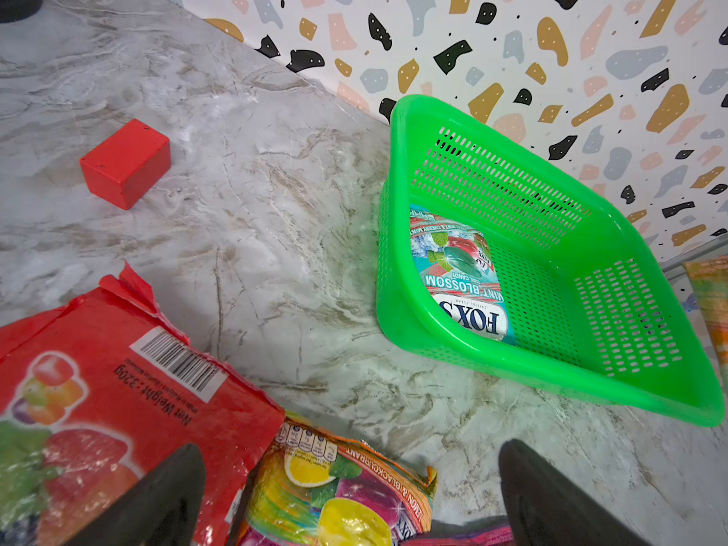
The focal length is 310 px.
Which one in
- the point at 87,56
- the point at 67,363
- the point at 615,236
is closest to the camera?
the point at 67,363

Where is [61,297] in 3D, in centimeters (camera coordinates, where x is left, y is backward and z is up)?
(18.6, -17.9, -1.4)

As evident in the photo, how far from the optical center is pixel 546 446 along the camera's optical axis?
300 mm

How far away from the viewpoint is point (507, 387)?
313 mm

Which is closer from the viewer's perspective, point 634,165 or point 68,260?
point 68,260

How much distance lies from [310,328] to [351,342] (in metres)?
0.037

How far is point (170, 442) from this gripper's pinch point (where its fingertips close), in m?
0.095

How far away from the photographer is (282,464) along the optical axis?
172 mm

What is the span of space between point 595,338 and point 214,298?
43.4 cm

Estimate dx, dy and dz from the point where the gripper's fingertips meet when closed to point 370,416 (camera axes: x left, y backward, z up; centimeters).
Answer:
(-0.8, -14.0, -5.0)

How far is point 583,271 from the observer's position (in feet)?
1.409

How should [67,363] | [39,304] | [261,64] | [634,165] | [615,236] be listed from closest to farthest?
[67,363], [39,304], [261,64], [615,236], [634,165]

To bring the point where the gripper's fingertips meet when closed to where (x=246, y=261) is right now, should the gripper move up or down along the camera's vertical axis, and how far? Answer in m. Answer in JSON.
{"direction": "up", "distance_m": 0.062}

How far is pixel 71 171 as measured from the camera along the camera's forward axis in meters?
0.217

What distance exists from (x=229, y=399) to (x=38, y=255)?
15.4cm

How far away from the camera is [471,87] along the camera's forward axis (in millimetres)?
442

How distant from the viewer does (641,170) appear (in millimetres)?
534

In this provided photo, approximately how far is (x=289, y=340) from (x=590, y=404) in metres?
0.354

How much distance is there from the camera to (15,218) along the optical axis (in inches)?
7.37

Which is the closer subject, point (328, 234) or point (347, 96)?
point (328, 234)

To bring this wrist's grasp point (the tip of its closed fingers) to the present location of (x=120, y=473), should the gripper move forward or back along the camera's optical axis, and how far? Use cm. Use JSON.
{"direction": "forward", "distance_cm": 2.7}

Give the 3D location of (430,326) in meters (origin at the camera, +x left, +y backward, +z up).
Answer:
(-0.039, -0.183, -0.031)

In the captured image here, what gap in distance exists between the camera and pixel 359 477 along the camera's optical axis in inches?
7.27

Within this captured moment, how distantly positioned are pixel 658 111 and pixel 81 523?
698 mm

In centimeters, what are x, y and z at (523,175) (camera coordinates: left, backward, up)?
(-18.8, -37.6, 10.7)

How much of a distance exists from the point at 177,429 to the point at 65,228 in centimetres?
16.1
